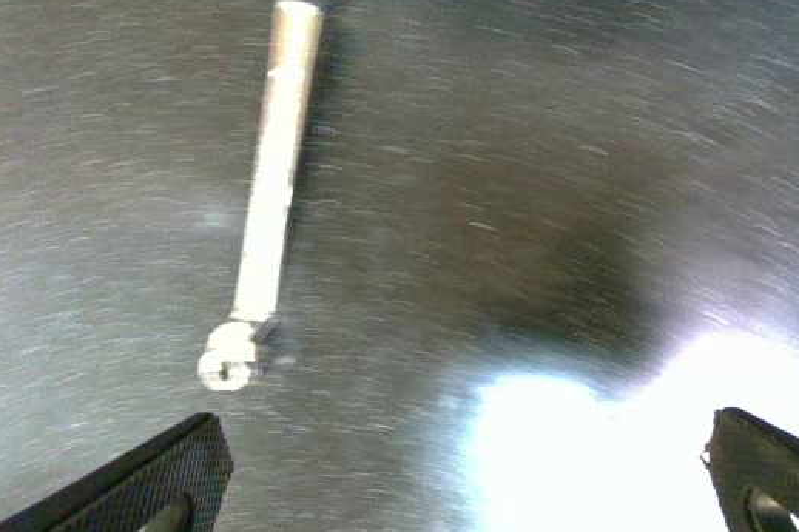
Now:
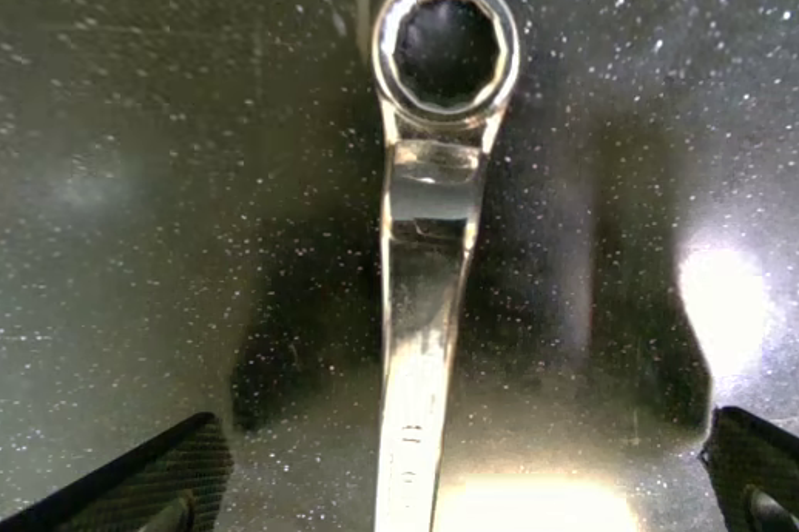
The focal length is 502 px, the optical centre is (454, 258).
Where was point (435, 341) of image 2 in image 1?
[306, 64]
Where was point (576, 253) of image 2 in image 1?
[380, 50]
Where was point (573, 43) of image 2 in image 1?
out of view
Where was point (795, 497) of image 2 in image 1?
on the gripper
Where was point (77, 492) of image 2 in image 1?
on the gripper
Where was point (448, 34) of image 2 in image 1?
out of view
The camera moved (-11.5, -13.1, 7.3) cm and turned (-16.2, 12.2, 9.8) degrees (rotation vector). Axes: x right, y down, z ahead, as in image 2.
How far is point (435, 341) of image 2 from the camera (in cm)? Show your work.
Match in image 1: (306, 64)
Lens distortion: small
Corrected for the turn = (306, 64) rotated by (16.2, -12.2, -9.8) degrees = (84, -110)
Parallax in y = -110 - 341 = -451 px
Pixels from centre = -110 - 258 = -368 px
Depth = (focal length · move down - pixels from centre · move ahead) / parallax = (502 · (-13.1) - (-368) · 7.3) / (-451) = (-6576.2 - (-2686.4)) / (-451) = -3889.8 / (-451) = 8.6 cm
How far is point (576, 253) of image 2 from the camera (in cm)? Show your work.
Match in image 1: (380, 50)
Lens distortion: small
Corrected for the turn = (380, 50) rotated by (16.2, -12.2, -9.8) degrees = (181, -137)
Parallax in x = 181 - 576 = -395 px
Pixels from centre = 181 - 454 = -273 px
Depth = (focal length · move right - pixels from centre · move ahead) / parallax = (502 · (-11.5) - (-273) · 7.3) / (-395) = (-5773 - (-1992.9)) / (-395) = -3780.1 / (-395) = 9.6 cm
